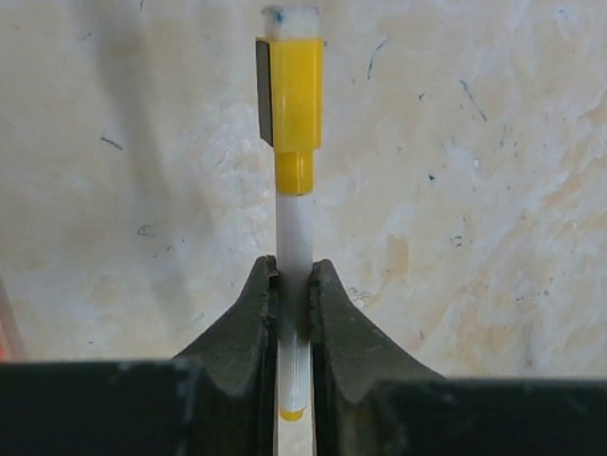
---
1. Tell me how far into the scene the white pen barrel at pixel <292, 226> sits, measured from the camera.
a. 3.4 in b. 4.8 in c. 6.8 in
b
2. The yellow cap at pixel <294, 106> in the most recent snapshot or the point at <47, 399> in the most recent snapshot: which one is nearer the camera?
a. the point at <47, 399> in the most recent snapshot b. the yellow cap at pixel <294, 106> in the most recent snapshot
a
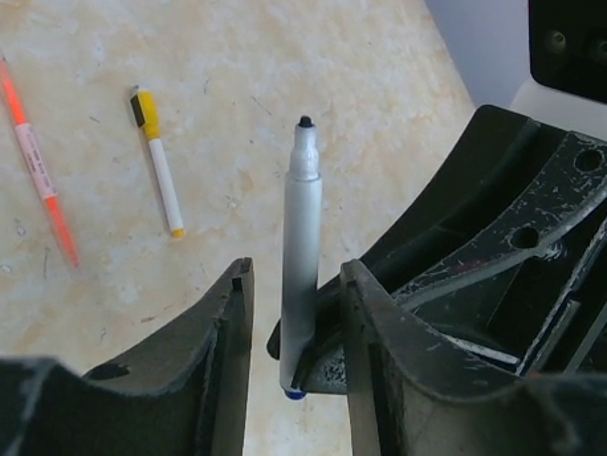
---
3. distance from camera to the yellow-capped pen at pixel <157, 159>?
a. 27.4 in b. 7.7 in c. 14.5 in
c
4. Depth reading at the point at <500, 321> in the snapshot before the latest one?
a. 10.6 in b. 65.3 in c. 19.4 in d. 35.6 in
a
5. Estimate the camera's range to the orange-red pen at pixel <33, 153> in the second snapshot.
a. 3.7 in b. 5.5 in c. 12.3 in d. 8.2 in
c
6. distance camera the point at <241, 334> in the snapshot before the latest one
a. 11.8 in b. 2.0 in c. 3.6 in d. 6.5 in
c
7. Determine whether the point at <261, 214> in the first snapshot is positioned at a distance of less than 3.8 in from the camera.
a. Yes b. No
b
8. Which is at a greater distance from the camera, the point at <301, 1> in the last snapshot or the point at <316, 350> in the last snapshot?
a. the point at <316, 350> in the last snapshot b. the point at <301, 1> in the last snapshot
b
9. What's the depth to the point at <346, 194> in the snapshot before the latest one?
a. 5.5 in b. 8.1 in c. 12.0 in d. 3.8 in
b
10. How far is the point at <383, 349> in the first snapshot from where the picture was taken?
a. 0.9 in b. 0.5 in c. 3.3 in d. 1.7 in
c
